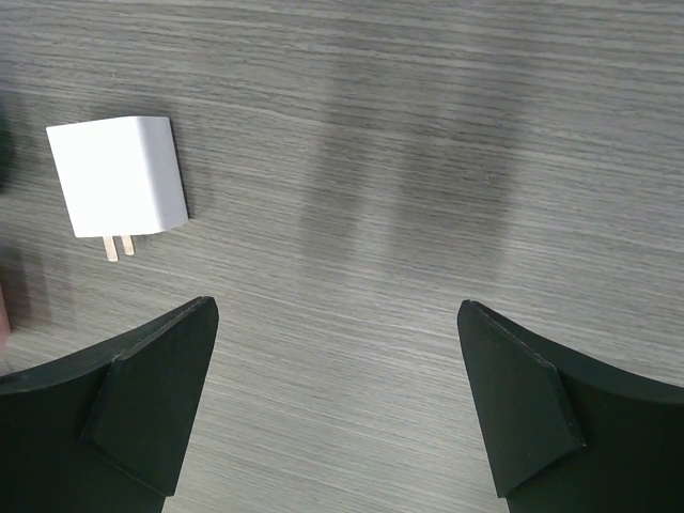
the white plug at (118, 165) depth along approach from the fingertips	7.8cm
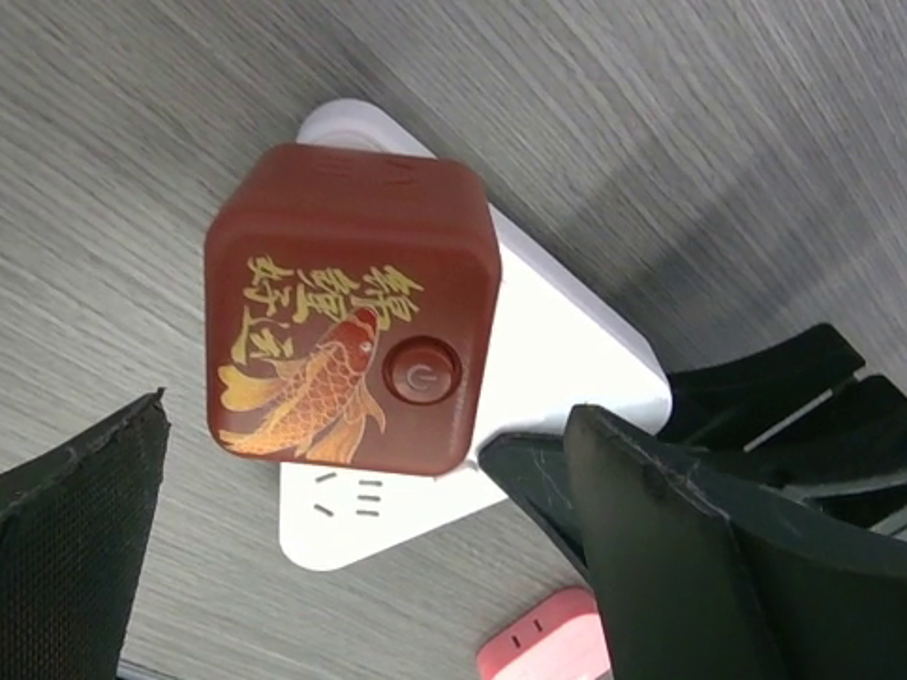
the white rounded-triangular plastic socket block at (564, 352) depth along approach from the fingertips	4.7cm
